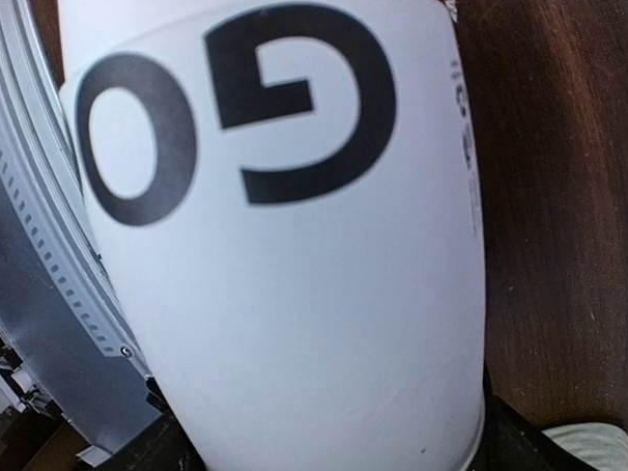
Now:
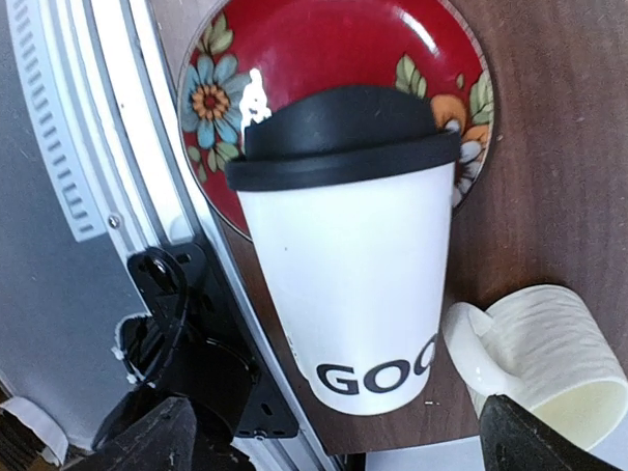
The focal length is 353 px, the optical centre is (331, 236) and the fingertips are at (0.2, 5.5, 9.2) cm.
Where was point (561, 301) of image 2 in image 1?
[603, 453]
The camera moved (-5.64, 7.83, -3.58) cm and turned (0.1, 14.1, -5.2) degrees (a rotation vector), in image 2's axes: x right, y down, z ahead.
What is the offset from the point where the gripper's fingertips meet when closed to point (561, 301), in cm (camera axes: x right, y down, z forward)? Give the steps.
Match in image 1: (603, 453)
Lens distortion: too large to triangulate
Depth ≈ 18.1 cm
Right of the camera ≈ 14.0 cm
Down from the camera ≈ 4.0 cm
From the fingertips = (right, down, depth) − fingertips = (14.0, 4.0, 18.1) − (0.2, 5.5, 9.2) = (13.8, -1.5, 8.9) cm
Between the fingers? no
